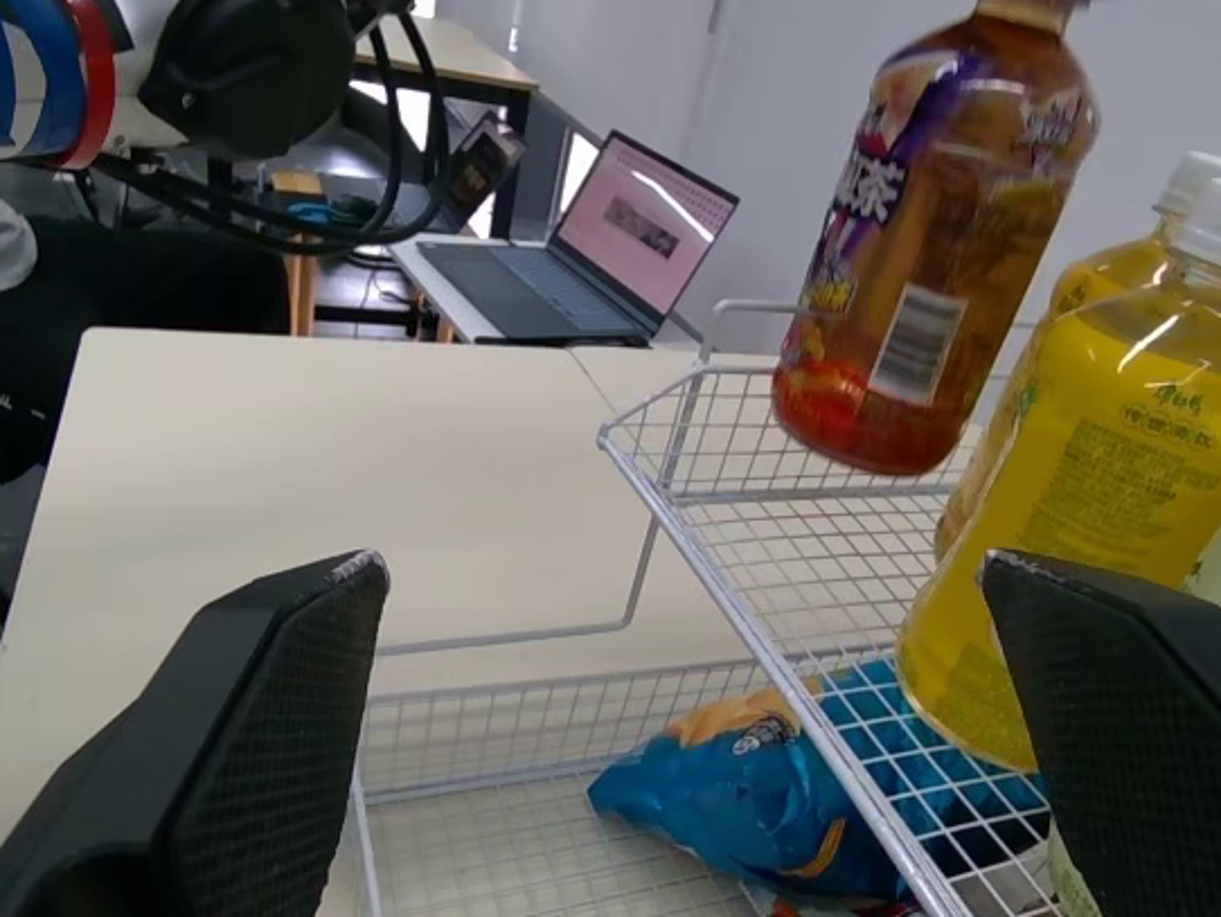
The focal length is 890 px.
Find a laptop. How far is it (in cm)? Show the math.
Location: (640, 228)
Opposite edges: (488, 319), (719, 187)
Size in the image = √((719 − 488)² + (319 − 187)²) = 266 px
Actual size ≈ 36.3 cm
Depth = focal length × actual size ÷ size in the image = 890 × 36.3 ÷ 266 = 121.5 cm
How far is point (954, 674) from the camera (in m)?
0.232
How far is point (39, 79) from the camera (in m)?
0.236
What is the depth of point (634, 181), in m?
1.273
